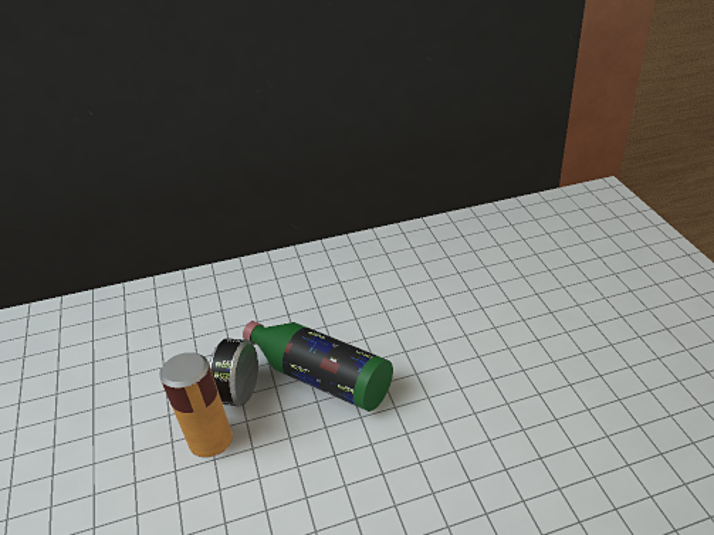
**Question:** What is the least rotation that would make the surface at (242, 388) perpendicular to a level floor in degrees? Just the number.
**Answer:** 0

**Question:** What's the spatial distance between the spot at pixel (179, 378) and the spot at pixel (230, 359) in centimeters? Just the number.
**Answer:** 9.8

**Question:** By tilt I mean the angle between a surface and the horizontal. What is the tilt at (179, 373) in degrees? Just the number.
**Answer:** 1

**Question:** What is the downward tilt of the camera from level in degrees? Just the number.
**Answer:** 37

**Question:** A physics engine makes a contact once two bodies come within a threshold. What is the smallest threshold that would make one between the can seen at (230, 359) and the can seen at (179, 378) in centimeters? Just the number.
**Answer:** 1.2

